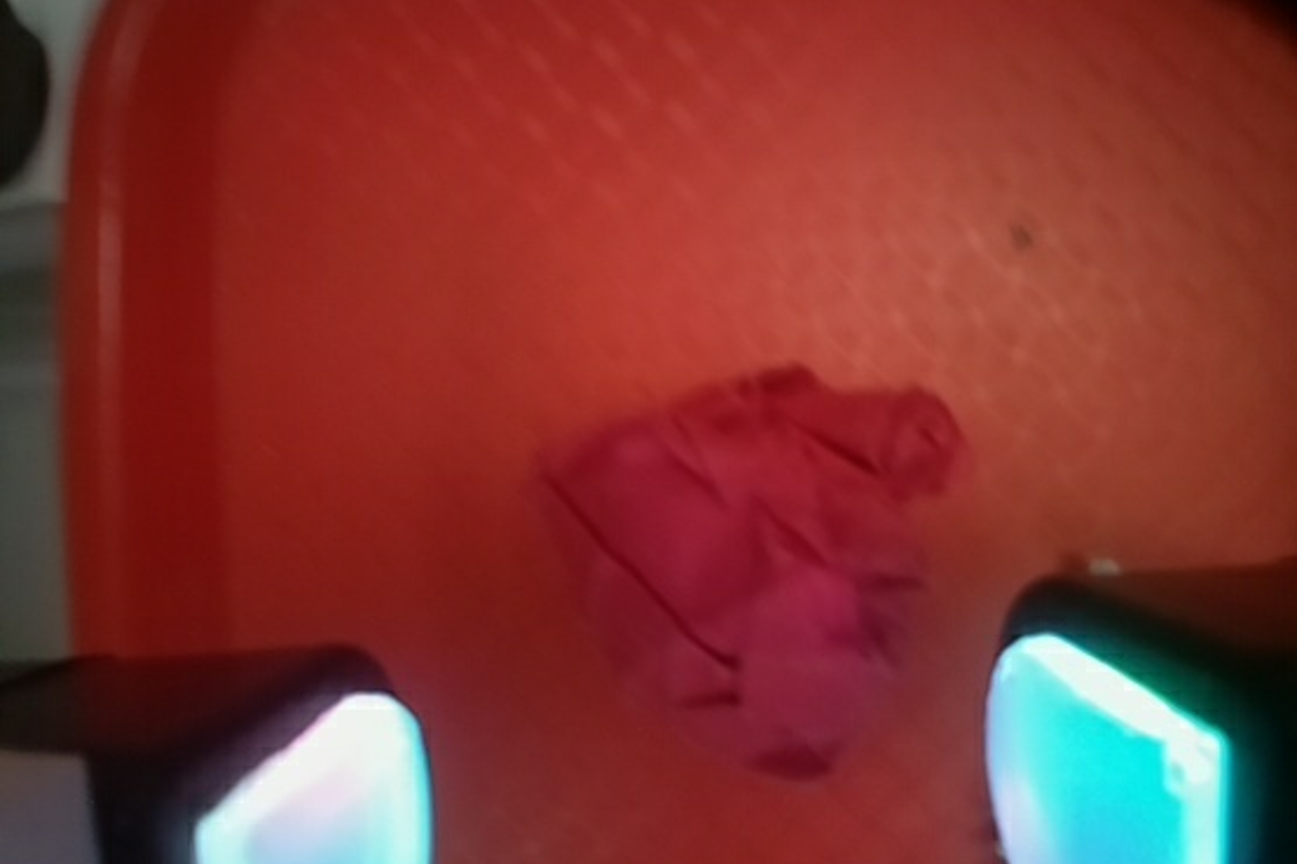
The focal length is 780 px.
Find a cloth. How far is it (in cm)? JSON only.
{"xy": [731, 525], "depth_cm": 12.2}
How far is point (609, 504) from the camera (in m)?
0.125
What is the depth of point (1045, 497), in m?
0.121
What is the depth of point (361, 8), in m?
0.127
